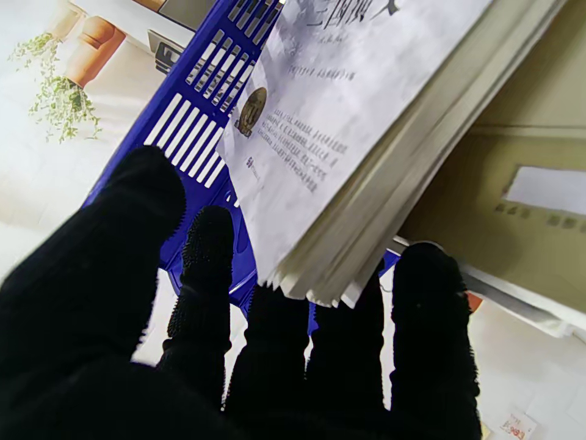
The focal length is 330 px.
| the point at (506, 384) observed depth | 19 in |
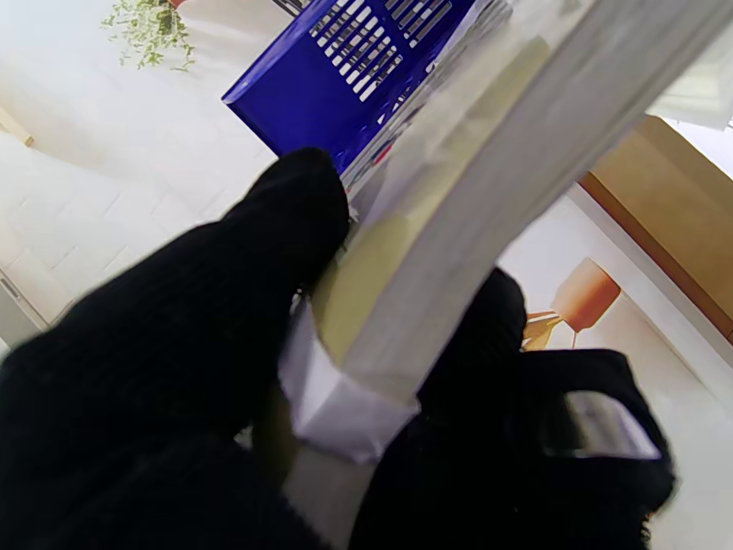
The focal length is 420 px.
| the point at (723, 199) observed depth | 23 in |
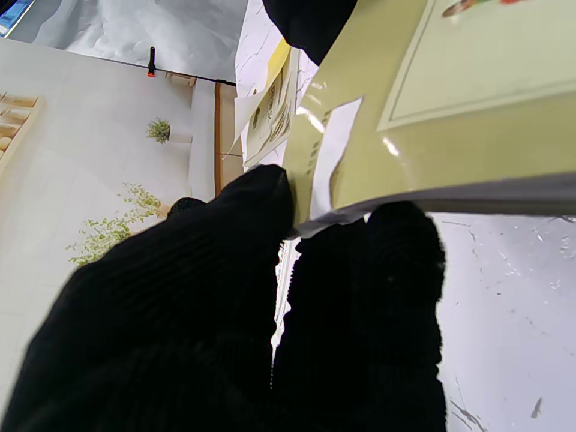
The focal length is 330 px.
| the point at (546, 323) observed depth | 5 in |
